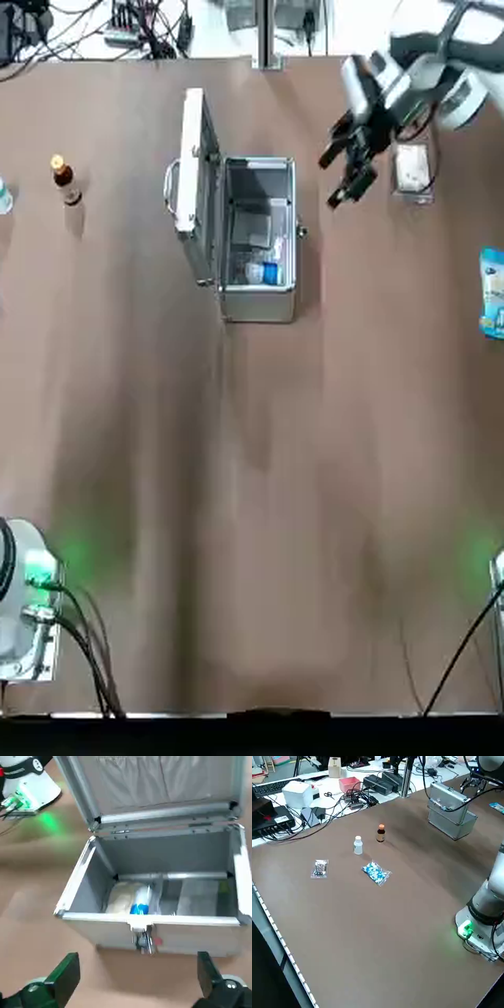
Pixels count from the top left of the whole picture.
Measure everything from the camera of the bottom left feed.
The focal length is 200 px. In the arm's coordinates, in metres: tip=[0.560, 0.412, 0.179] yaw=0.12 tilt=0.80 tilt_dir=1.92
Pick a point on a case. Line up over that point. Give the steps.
Case: at (156, 937)
Where the gripper would land: (173, 993)
Error right in the image: about -0.008 m
Error up in the image: about 0.055 m
Image right, in the arm's axes = (cos(yaw), sin(yaw)) = (cos(0.12), sin(0.12)) = (0.993, 0.120)
Image up, in the arm's axes = (-sin(yaw), cos(yaw)) = (-0.120, 0.993)
Move = error right * image right + error up * image up = -0.008 * (0.993, 0.120) + 0.055 * (-0.120, 0.993) = (-0.015, 0.054) m
Target = tip + move = (0.560, 0.412) + (-0.015, 0.054) = (0.545, 0.466) m
Distance to move = sqrt((-0.015)^2 + 0.054^2) = 0.056 m
Lined up before the move (within 0.02 m)? 0.056 >= 0.02, so no
